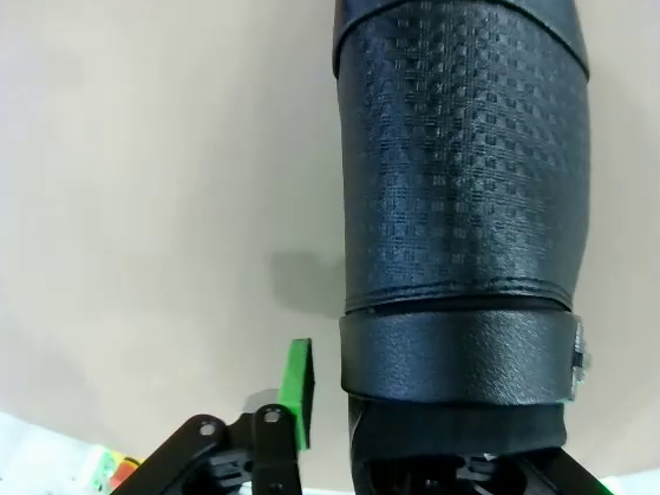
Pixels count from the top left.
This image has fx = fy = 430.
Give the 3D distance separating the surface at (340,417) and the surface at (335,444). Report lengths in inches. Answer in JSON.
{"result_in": 1.1}
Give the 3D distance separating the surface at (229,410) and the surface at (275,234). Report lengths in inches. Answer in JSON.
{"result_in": 5.0}
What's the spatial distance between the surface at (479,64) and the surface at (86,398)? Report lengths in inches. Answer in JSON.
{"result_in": 12.8}
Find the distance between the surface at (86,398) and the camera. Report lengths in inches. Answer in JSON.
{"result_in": 10.7}
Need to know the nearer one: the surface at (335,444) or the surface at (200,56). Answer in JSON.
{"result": "surface at (200,56)"}
